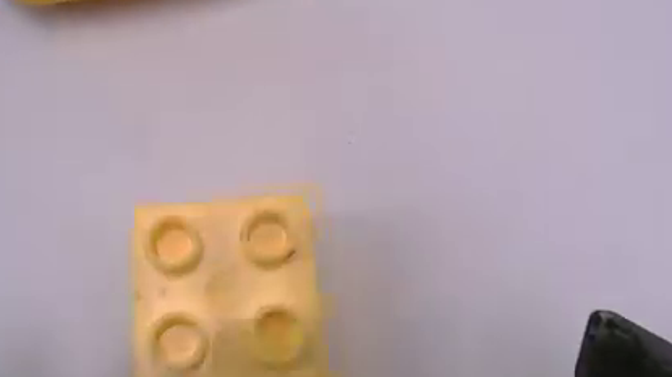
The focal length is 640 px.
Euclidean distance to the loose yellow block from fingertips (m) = 0.01
